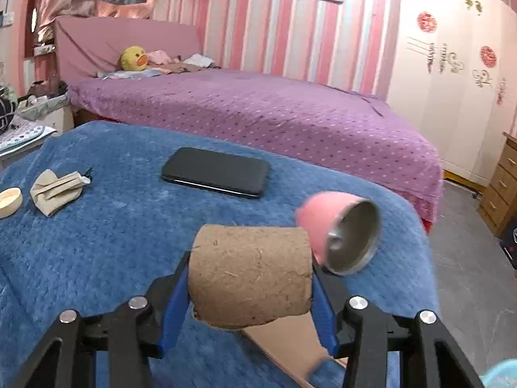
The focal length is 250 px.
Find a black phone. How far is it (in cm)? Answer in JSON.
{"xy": [216, 172], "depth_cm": 35.2}
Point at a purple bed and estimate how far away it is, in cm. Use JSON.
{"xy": [266, 116], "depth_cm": 93.0}
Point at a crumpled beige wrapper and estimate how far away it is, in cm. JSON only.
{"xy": [55, 188], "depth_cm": 26.4}
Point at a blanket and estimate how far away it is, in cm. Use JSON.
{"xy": [85, 256], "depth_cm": 21.0}
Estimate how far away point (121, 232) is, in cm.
25.1
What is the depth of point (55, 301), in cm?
15.6
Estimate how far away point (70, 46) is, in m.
1.171
